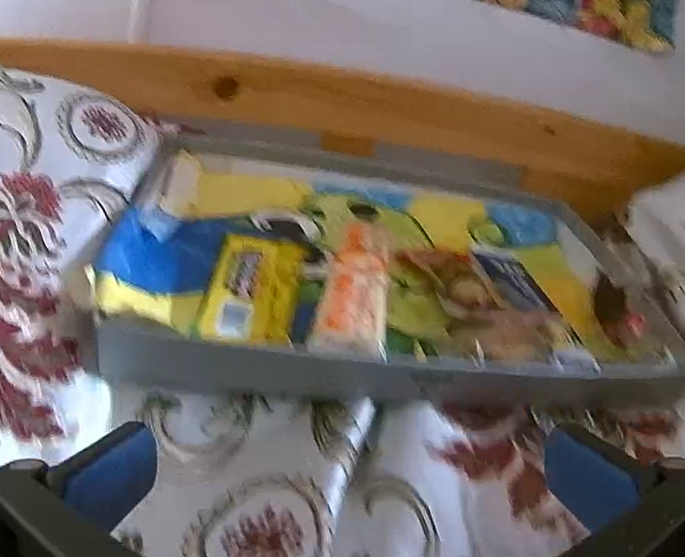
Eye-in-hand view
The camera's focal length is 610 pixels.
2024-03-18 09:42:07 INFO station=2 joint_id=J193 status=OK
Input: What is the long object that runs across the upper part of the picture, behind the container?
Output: It is a wooden rail or board.
Input: Which of the spot at pixel (284, 512) or the orange-and-white packet at (355, 298) is the shorter distance from the camera?
Output: spot at pixel (284, 512)
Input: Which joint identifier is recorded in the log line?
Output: J193
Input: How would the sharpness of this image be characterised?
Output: Somewhat blurry.
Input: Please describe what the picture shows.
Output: A shallow grey tray holding several colourful packets rests on floral-patterned fabric in front of a wooden board, with gripper fingers visible at the lower corners.
Input: Need to know the nearer one: the wooden rail at (347, 97) or the brown-printed pouch at (470, 302).
Output: brown-printed pouch
Input: Find the distance between the point at (248, 289) and the camera. Answer in millimetres. Just the number.
Output: 355
